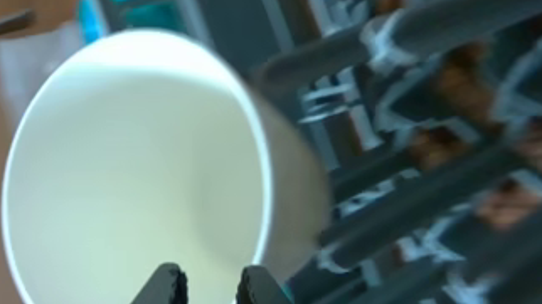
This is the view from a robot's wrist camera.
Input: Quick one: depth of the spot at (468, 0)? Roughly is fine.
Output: About 112 millimeters from the camera.
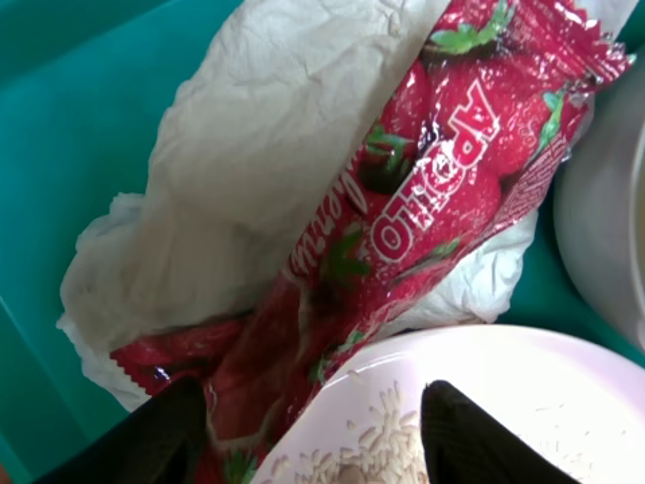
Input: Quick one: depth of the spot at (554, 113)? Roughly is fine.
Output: About 78 millimeters from the camera.
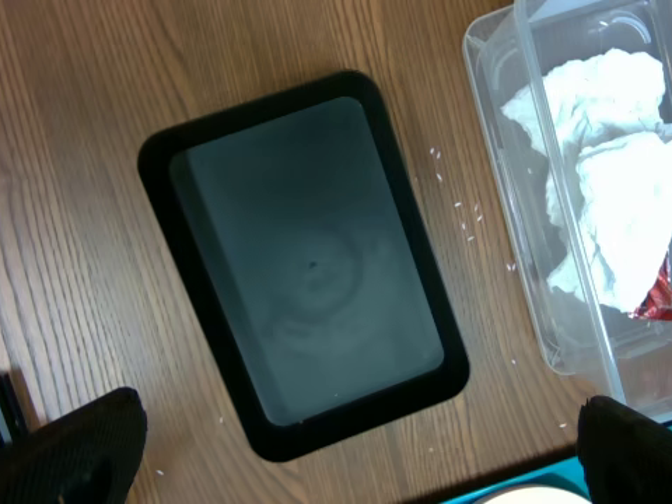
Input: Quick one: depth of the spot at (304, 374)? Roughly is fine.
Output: About 398 millimeters from the camera.
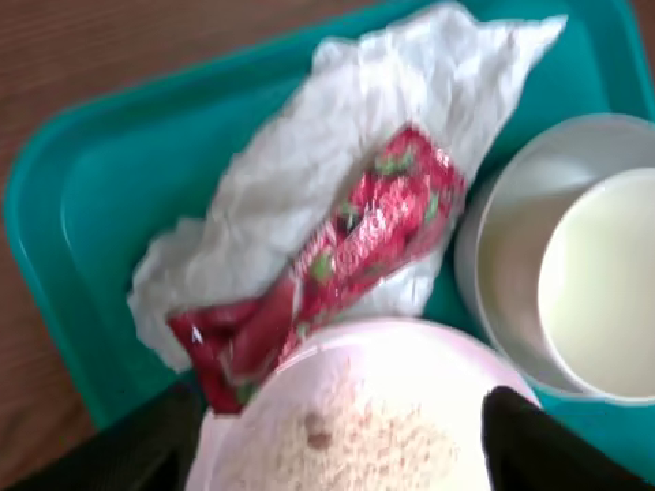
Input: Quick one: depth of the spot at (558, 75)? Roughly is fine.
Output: About 225 millimeters from the camera.
